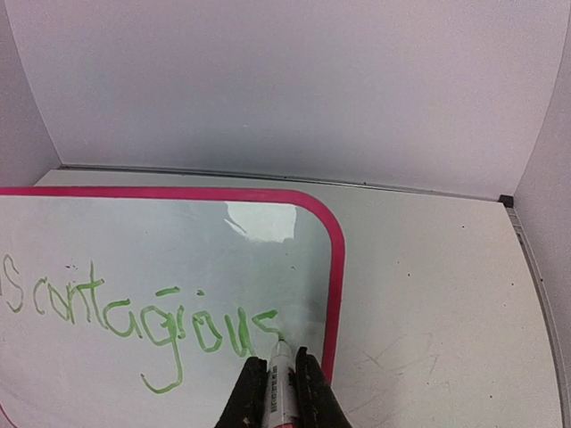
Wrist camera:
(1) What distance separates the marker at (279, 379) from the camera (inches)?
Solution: About 3.1 inches.
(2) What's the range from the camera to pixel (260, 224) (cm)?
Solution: About 13.4 centimetres.
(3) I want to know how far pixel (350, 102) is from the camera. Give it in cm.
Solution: About 47.6 centimetres.
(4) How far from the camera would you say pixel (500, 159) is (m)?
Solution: About 0.458 metres.
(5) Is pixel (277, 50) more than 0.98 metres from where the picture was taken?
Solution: Nope.
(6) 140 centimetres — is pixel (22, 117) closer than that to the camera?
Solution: Yep.
